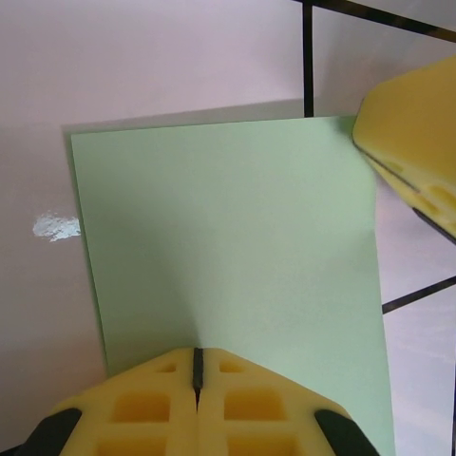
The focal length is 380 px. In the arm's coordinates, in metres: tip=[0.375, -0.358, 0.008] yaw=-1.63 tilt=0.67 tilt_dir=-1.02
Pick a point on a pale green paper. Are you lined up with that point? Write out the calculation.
Pale green paper: pixel (230, 237)
Going straight down, the gripper lands at: (193, 363)
Offset right in the picture ≈ 0.011 m
Offset up in the picture ≈ 0.032 m
Picture right, in the arm's axes = (cos(yaw), sin(yaw)) = (cos(-1.63), sin(-1.63)) = (-0.059, -0.998)
Picture up, in the arm's axes = (-sin(yaw), cos(yaw)) = (0.998, -0.059)
Move = offset right * picture right + offset up * picture up = 0.011 * (-0.059, -0.998) + 0.032 * (0.998, -0.059) = (0.031, -0.013) m
Goal = tip + move = (0.375, -0.358) + (0.031, -0.013) = (0.406, -0.371) m
Distance to move = sqrt(0.031^2 + (-0.013)^2) = 0.034 m
Lined up (within 0.02 m)? 0.034 >= 0.02, so no
